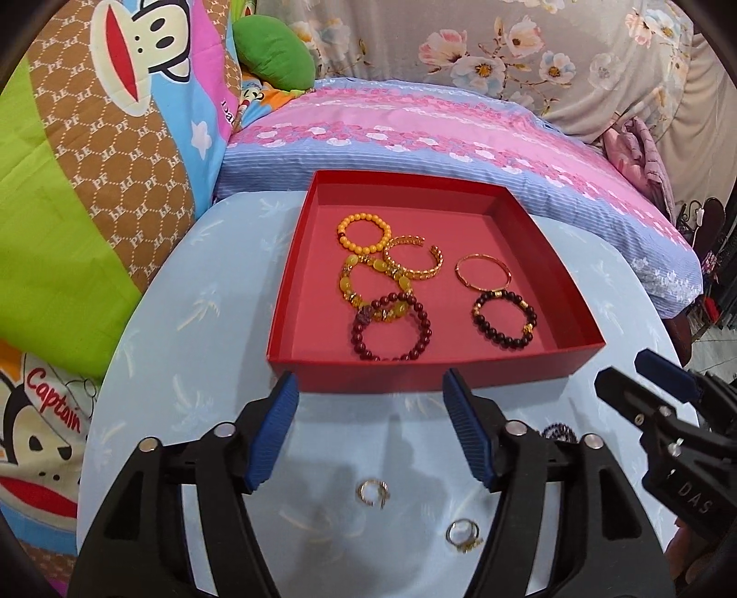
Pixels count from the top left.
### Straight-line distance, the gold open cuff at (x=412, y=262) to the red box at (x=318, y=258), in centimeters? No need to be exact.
Around 9 centimeters.

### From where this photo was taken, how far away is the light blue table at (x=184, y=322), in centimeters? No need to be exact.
Around 21 centimeters.

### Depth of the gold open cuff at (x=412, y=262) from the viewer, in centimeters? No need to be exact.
Around 27 centimeters.

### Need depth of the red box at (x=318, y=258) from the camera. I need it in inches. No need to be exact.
Around 11 inches.

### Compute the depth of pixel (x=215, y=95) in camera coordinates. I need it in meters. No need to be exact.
Around 0.32 meters.

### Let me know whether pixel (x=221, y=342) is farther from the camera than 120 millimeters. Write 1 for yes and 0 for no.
1

